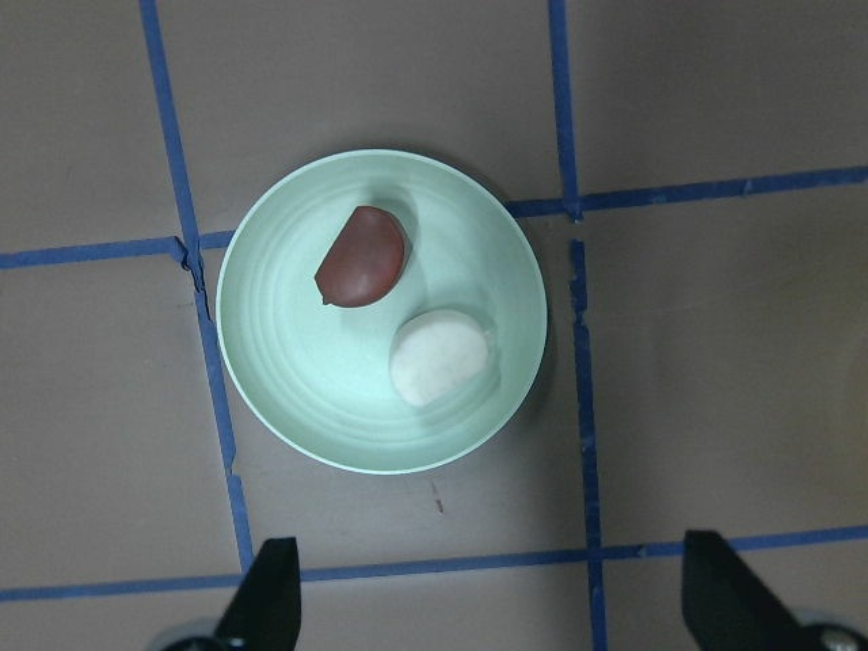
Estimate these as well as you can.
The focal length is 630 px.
### Check whether the green plate measures more than 110 mm from side to side. Return JSON.
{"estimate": true}

### Tell me the distance from the viewpoint to the green plate. In millimetres, please. Return JSON.
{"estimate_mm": 407}

